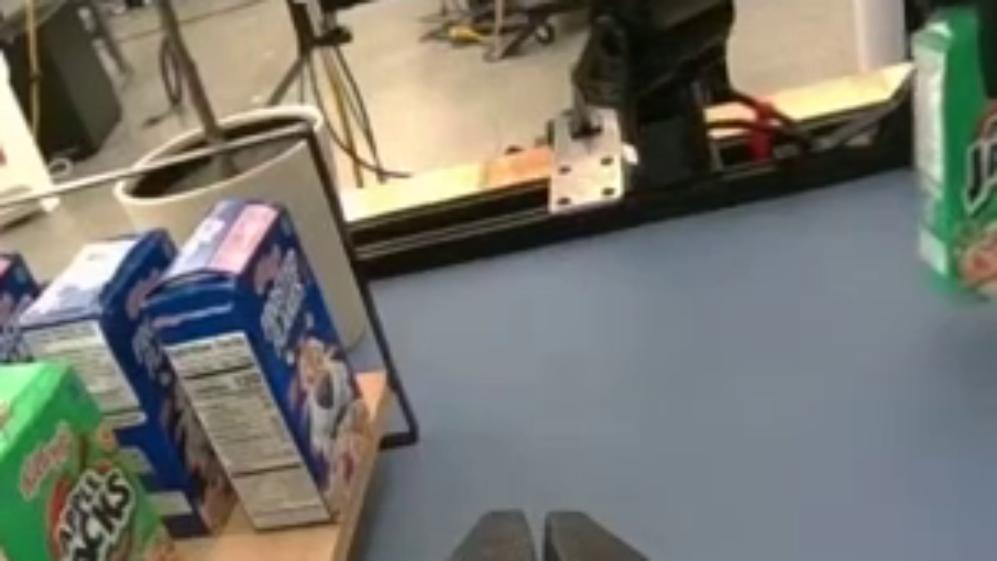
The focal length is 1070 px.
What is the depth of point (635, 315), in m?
0.611
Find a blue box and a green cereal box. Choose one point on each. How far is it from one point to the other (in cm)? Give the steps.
Blue box: at (242, 321), depth: about 40.5 cm
Green cereal box: at (14, 496), depth: about 34.0 cm
Gap in the image plane: about 8.5 cm
Depth gap = 40.5 - 34.0 = 6.5 cm
Distance = sqrt(gap in the image plane^2 + depth gap^2) = sqrt(8.5^2 + 6.5^2) = 10.7 cm
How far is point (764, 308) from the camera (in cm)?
57.8
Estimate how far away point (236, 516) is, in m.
0.481
